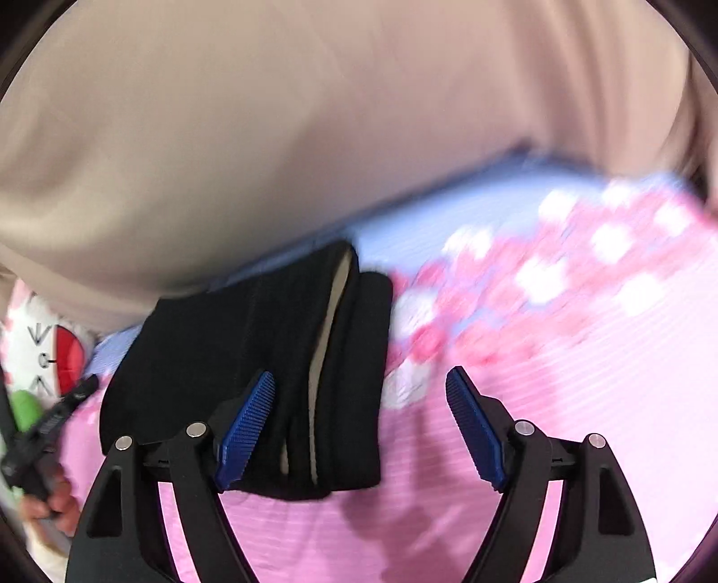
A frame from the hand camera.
whats closer to the camera the spot at (409, 468) or the spot at (475, 447)
The spot at (475, 447).
How far is the spot at (355, 129) from where the picture was taken?
146 mm.
depth of the spot at (551, 139)
163 mm.
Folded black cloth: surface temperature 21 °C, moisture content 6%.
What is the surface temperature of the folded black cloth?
The folded black cloth's surface temperature is 21 °C.
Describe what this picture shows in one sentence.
A folded black cloth with a beige stripe lies on a pink and blue floral sheet, with a gripper's two blue-padded fingers in front and beige fabric behind.
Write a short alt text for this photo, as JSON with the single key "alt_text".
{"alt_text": "Gripper fingers reaching toward a folded black cloth on a floral bedsheet"}
What's the camera depth reading for the sheet at (584, 359)?
118 mm.
